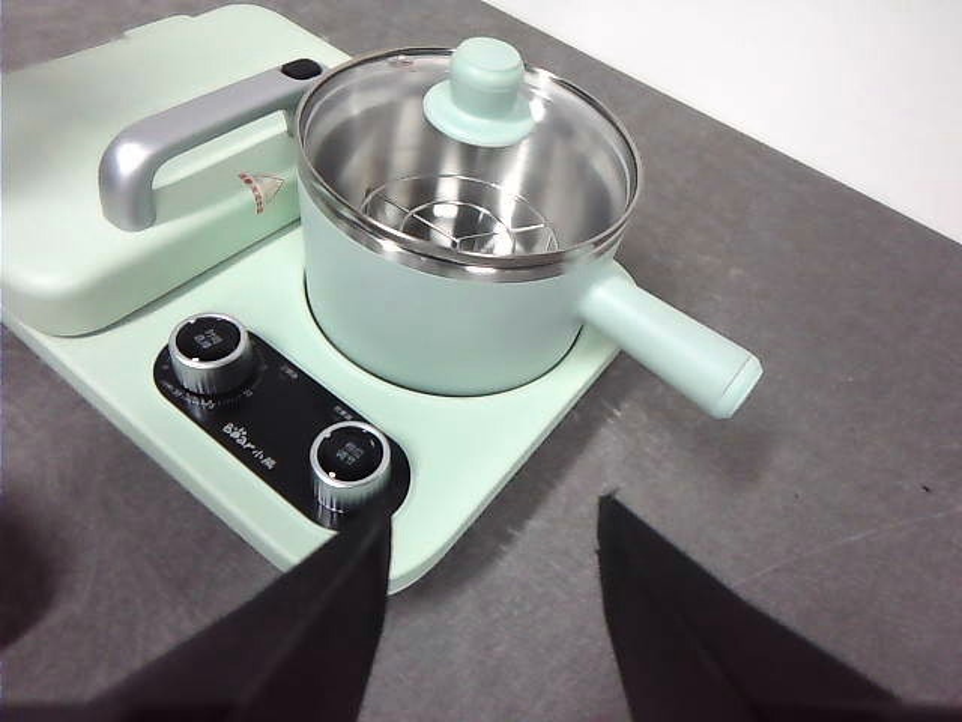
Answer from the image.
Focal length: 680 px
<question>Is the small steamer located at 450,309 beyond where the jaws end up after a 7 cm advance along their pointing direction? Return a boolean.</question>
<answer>true</answer>
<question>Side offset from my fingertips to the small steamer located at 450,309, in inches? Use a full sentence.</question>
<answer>The side-to-side move that centers the gripper on the small steamer located at 450,309 is 0.7 in left.</answer>
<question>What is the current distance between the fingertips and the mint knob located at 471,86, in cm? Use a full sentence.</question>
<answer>The straight-line distance between the gripper tips and the mint knob located at 471,86 is 21.4 cm.</answer>
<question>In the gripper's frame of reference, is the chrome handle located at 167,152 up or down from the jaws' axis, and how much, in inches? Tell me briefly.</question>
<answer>The gripper should go 1.9 in up.</answer>
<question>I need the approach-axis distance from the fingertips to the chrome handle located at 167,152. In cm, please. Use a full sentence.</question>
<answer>The approach depth from the fingertips to the chrome handle located at 167,152 is about 21.6 cm.</answer>
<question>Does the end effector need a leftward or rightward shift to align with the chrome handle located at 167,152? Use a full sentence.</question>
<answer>The lateral correction needed for the chrome handle located at 167,152 is to the left.</answer>
